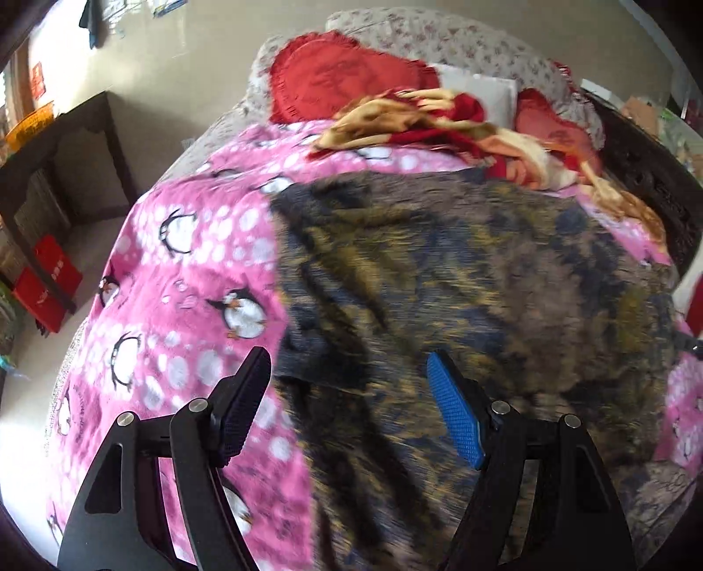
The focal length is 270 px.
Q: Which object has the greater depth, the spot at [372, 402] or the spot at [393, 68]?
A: Looking at the spot at [372, 402] and the spot at [393, 68], the one further back is the spot at [393, 68].
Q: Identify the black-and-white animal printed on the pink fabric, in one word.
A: Penguin
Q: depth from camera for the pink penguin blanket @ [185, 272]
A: Measured from the camera, the pink penguin blanket @ [185, 272] is 21.3 centimetres away.
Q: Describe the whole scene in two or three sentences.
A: A bed is covered with a pink penguin-print blanket, with a dark, mottled brown and blue cloth spread over part of it. Red and white pillows and a crumpled red and tan cloth lie toward the far end. Two black gripper fingers reach in from the bottom of the view, and a dark piece of furniture stands on the left.
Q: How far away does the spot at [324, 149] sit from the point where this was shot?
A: The depth of the spot at [324, 149] is 27.0 centimetres.
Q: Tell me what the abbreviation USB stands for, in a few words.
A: Universal Serial Bus
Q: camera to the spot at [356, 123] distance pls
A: The range from the camera to the spot at [356, 123] is 26.8 centimetres.
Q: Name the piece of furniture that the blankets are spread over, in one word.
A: Bed
